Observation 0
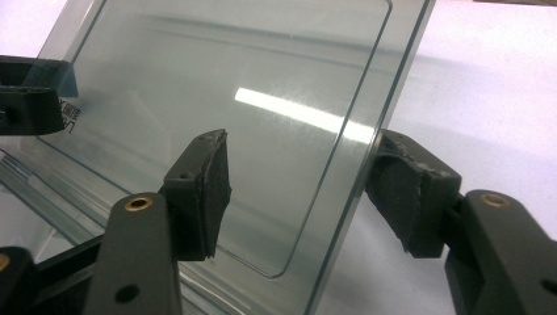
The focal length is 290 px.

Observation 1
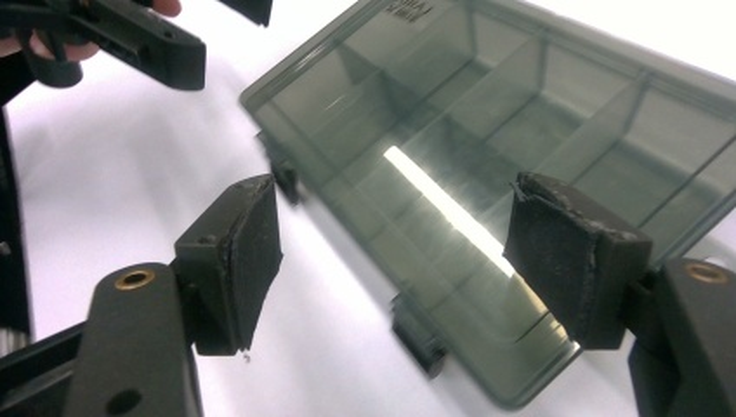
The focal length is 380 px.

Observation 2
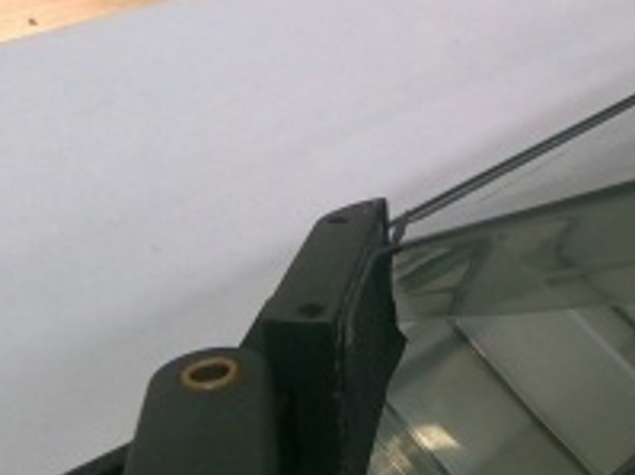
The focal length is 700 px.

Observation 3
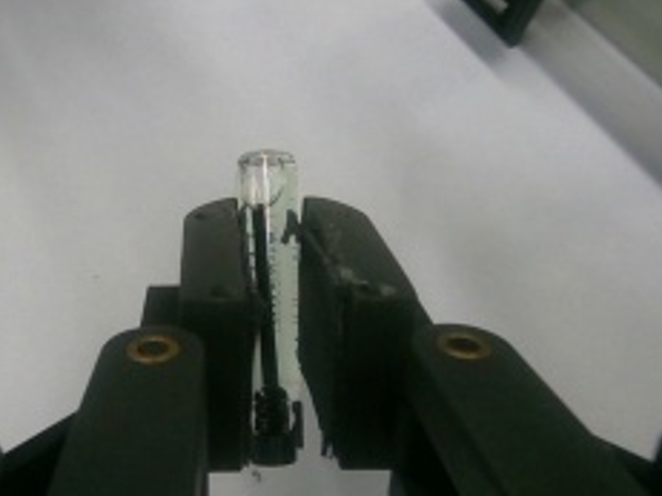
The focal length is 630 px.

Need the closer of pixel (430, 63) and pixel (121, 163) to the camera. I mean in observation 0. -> Pixel (430, 63).
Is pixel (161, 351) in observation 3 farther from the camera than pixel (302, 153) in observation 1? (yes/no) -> No.
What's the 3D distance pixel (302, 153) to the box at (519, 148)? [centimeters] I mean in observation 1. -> 11.0 centimeters.
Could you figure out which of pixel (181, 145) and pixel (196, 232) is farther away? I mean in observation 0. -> Pixel (181, 145).
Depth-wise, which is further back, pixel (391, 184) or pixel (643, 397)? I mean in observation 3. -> Pixel (391, 184).
